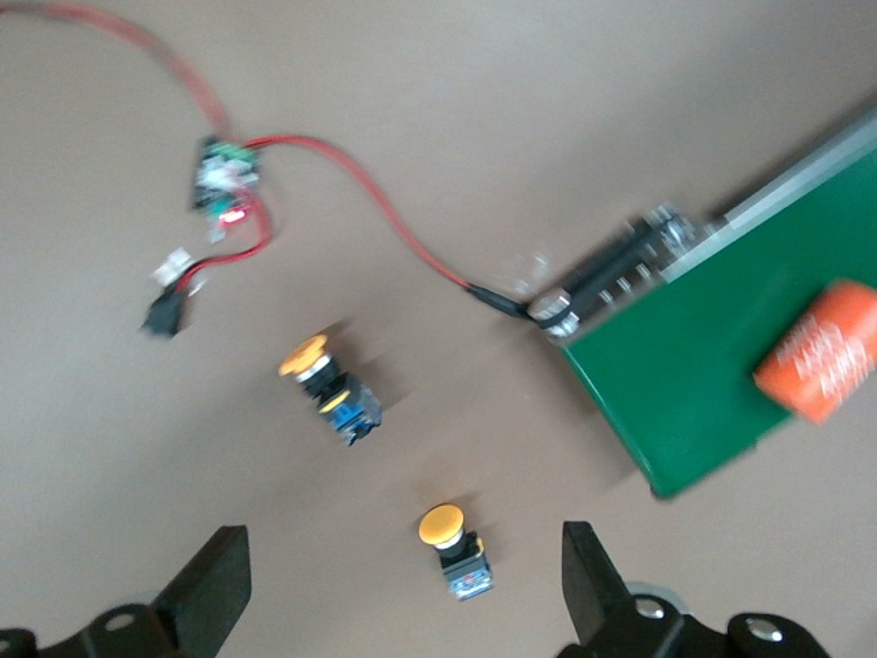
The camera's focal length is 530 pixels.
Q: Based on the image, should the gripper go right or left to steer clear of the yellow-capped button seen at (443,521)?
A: Left.
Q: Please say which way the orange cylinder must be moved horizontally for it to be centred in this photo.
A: Left.
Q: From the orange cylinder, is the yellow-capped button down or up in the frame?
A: Down.
